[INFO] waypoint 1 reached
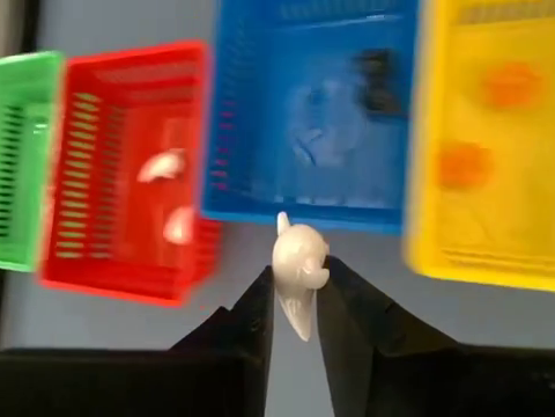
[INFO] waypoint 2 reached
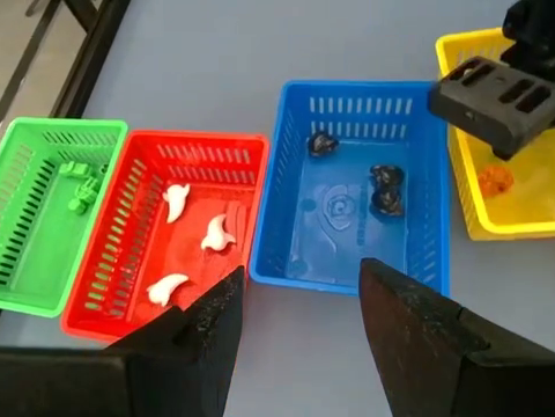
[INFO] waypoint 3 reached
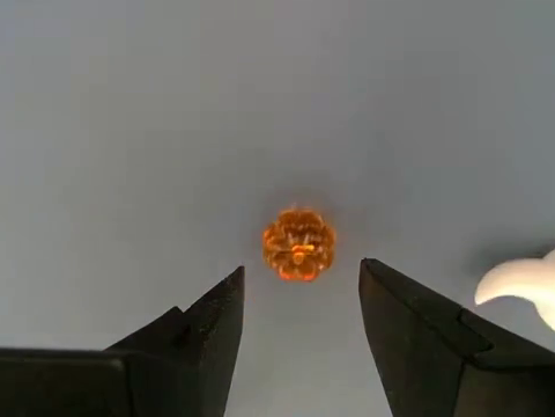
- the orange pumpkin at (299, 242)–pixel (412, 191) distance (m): 0.041
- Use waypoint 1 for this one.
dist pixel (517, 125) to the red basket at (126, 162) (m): 0.261
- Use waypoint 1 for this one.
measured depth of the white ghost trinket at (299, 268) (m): 0.108
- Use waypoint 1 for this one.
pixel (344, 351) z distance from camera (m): 0.076
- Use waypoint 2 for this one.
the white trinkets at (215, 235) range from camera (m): 0.286
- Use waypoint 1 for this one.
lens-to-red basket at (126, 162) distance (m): 0.289
